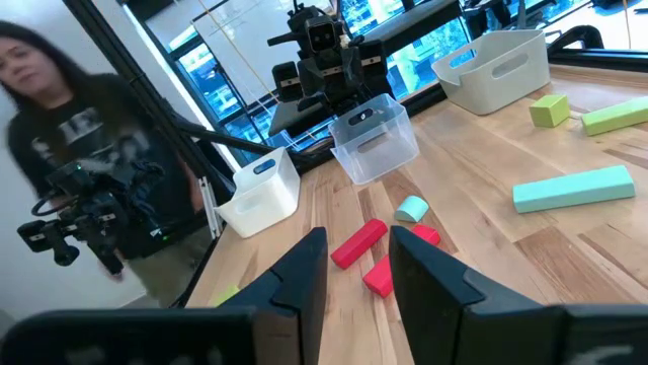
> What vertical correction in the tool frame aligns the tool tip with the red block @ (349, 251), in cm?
Down 15.7cm
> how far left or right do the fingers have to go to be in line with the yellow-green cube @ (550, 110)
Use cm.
Right 26.5cm
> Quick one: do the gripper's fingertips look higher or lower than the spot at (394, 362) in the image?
Higher
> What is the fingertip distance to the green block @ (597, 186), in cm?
Approximately 28.4cm
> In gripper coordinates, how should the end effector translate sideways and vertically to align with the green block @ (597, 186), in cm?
Right 22.3cm, down 4.6cm
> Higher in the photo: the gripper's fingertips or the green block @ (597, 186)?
The green block @ (597, 186)
